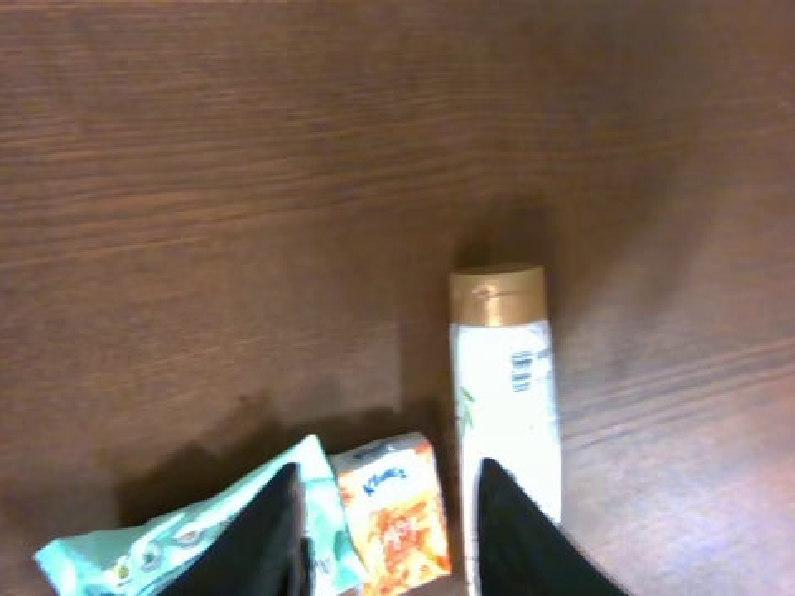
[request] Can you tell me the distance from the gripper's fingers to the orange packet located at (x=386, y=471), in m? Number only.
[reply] 0.179
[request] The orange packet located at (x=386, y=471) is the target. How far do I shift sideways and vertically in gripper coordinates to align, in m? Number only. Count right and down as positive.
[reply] (-0.003, 0.122)
